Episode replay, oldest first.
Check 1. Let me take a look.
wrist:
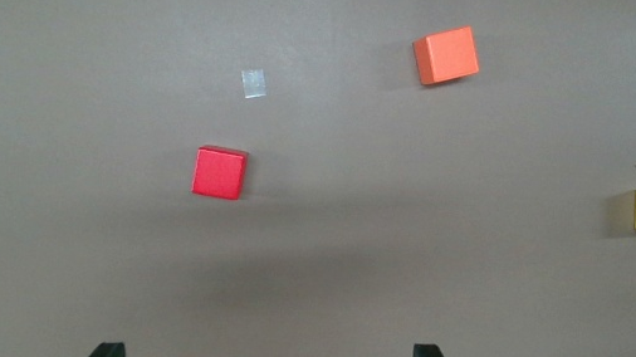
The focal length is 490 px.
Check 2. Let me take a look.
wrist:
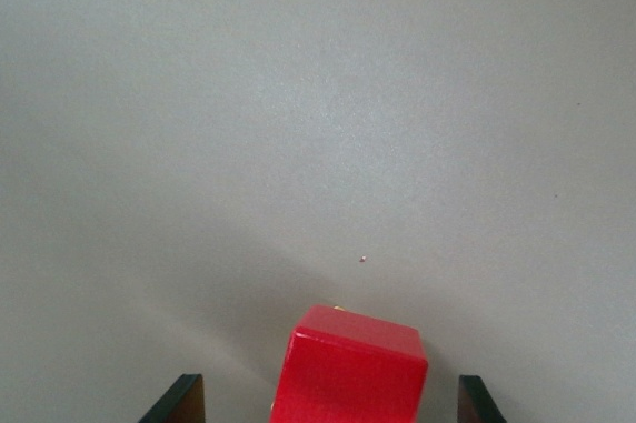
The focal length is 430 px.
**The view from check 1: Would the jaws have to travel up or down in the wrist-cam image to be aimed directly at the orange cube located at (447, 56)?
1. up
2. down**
1

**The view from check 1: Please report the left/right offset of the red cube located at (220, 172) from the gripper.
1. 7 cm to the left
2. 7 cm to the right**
1

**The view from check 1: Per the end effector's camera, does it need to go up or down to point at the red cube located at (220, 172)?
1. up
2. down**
1

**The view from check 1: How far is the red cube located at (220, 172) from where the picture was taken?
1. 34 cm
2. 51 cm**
2

